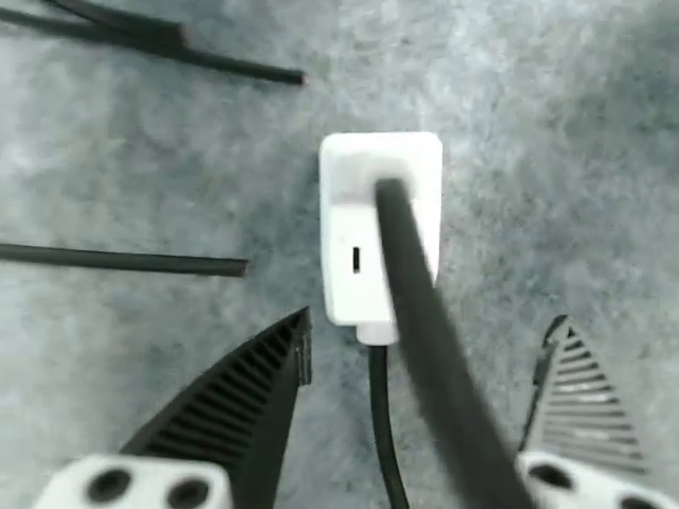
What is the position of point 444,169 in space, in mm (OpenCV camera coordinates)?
(29, -24, 134)

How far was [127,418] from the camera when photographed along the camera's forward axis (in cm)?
16.4

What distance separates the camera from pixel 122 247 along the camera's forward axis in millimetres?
153

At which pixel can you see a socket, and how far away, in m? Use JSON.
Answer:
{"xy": [354, 229], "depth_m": 0.129}

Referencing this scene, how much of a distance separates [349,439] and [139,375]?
73mm

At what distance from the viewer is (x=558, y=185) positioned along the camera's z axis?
129 mm

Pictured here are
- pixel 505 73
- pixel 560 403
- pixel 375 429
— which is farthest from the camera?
pixel 375 429

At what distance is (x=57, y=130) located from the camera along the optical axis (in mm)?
150

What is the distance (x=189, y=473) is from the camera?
0.07 metres

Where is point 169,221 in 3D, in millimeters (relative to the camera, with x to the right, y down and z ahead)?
(-53, -10, 149)

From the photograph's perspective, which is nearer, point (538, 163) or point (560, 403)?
point (560, 403)

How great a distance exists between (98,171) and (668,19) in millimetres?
164

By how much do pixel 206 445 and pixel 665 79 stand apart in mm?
136

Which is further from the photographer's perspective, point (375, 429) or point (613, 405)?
point (375, 429)

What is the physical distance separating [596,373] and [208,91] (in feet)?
0.40

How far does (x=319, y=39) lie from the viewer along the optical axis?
0.13 meters

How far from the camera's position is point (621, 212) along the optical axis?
127mm

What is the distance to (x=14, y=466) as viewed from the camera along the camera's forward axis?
0.18 m
